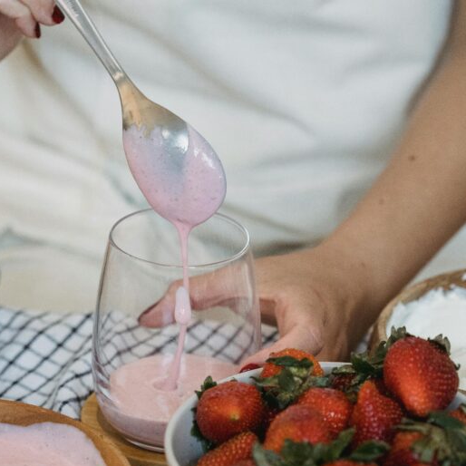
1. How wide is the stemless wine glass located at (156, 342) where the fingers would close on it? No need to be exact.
84 mm
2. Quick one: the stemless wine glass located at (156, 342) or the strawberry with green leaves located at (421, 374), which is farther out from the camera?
the stemless wine glass
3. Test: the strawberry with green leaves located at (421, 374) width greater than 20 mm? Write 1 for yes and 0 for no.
1
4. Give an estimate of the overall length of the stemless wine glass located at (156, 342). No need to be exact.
121 mm
